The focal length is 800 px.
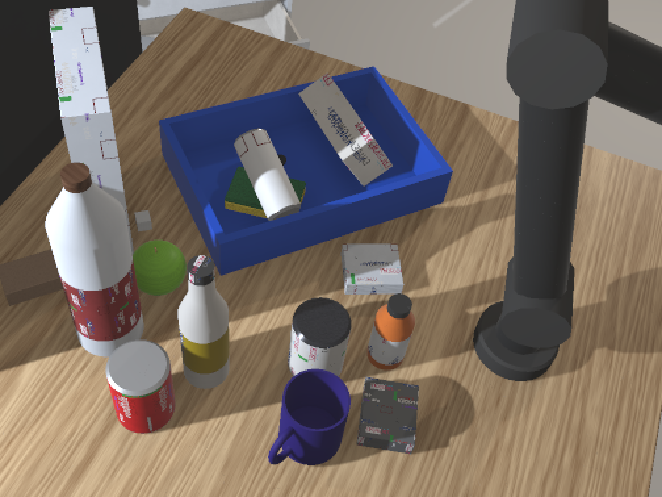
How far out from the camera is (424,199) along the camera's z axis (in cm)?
124.4

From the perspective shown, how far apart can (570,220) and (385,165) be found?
43.0 centimetres

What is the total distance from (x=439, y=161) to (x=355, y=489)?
51.6cm

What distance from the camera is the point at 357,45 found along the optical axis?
2.764m

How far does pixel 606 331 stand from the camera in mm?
1156

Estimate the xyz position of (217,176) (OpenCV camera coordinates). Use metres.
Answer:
(-0.180, -0.114, 1.261)

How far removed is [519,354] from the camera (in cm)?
107.7

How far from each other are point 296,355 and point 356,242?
0.259 meters

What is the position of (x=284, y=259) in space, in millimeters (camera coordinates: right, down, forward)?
(-69, 17, 1179)

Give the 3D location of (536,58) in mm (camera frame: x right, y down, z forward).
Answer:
(181, -167, 697)

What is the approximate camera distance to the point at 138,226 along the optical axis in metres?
1.175

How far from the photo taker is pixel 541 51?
2.264 feet

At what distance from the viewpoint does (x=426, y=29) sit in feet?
9.368

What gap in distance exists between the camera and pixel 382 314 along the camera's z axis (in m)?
1.016

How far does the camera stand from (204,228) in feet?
3.788

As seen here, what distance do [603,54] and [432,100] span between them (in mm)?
754

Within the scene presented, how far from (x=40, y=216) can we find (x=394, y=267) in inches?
20.98
